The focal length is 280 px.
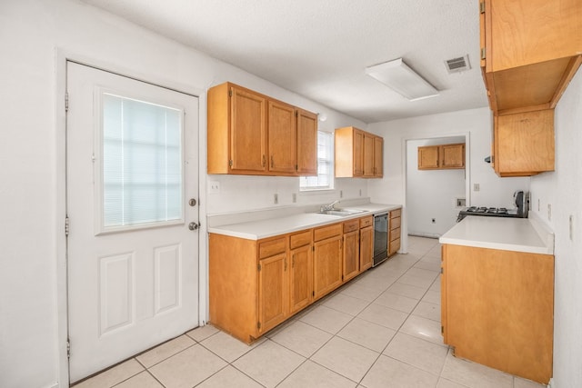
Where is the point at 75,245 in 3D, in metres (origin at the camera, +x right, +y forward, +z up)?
(-1.40, 1.83, -0.34)

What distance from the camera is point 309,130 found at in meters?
3.31

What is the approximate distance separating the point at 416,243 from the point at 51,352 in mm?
5966

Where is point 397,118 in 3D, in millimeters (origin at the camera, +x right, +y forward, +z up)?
(1954, 5137, 1380)

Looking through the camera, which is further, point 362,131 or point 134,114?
point 362,131

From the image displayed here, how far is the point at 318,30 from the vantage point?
2.20 meters

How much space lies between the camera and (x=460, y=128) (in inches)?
181

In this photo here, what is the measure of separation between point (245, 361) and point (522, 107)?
267cm

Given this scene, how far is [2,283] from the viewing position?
1.56 m

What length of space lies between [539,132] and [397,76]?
1.44m

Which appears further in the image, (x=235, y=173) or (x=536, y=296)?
(x=235, y=173)

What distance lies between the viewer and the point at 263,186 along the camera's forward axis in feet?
10.4

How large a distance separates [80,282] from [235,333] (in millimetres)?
1215

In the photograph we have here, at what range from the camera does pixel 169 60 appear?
7.57ft

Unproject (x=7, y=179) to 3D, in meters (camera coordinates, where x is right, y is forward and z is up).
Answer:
(-1.59, 1.58, 0.08)

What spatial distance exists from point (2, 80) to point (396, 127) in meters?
5.14

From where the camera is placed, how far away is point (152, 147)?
2.21 metres

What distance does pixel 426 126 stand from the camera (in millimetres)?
4910

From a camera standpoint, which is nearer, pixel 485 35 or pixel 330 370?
pixel 485 35

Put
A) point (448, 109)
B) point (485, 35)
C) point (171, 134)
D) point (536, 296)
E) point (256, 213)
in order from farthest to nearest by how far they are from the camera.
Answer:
point (448, 109), point (256, 213), point (171, 134), point (536, 296), point (485, 35)

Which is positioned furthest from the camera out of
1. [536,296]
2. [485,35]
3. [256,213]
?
[256,213]

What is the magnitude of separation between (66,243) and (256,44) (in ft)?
6.75

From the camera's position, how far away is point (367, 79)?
10.6 feet
